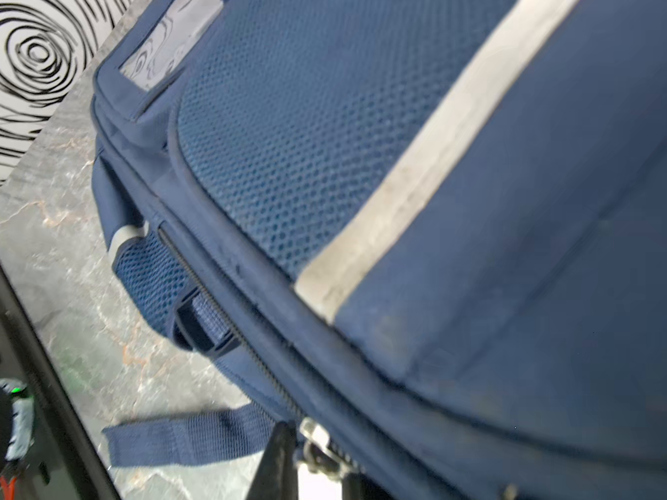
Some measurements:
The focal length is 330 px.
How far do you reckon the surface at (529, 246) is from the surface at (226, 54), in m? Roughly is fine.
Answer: It comes to 0.11 meters.
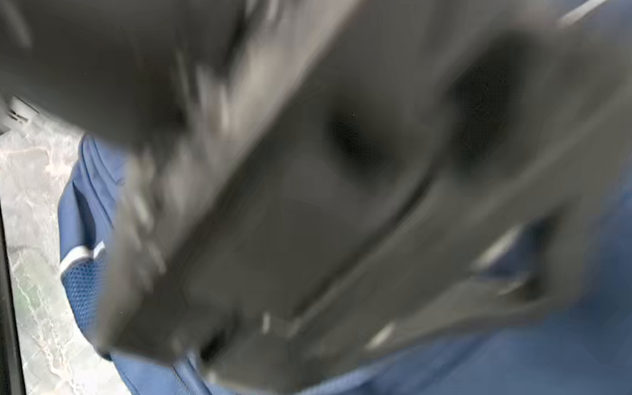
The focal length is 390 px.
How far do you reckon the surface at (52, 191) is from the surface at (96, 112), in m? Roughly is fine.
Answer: It comes to 0.40 meters.
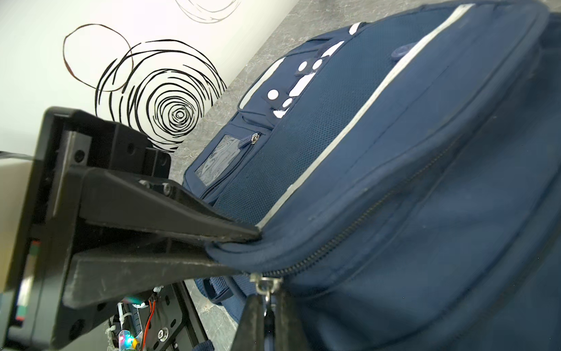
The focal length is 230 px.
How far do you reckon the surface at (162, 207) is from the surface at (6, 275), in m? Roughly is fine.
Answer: It comes to 0.06 meters.
